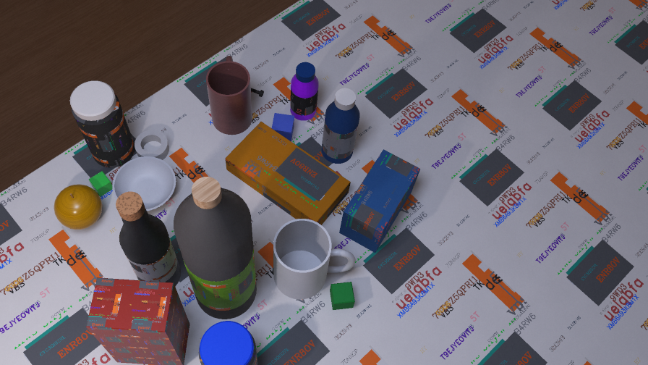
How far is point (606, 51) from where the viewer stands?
1.227 meters

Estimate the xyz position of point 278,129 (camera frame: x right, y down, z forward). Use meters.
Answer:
(-0.073, -0.084, 1.065)

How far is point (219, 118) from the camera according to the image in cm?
105.7

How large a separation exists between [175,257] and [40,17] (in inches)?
68.82

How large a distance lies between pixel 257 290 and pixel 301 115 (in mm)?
302

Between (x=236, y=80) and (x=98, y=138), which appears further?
(x=236, y=80)

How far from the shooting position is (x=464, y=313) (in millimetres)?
973

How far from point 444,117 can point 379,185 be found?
22.9 centimetres

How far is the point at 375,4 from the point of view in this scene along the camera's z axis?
1.246 meters

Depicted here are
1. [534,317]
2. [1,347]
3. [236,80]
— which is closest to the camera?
[1,347]

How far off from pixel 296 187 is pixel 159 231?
0.803ft

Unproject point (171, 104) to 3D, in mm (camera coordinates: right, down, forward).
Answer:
(-253, -129, 1113)

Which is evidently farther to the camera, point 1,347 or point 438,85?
point 438,85

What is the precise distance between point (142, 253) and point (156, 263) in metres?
0.037

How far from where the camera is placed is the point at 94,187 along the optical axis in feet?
3.327

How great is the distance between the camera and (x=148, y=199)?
102.4cm

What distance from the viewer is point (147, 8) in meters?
2.381

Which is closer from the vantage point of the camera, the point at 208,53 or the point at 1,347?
the point at 1,347

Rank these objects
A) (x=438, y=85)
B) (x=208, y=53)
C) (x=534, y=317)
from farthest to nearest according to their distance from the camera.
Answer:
(x=208, y=53), (x=438, y=85), (x=534, y=317)

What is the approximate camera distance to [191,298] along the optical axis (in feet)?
3.144

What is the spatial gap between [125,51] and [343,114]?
1529mm

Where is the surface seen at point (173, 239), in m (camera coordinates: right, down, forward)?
(-0.225, 0.085, 1.000)

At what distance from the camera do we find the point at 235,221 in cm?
73.7
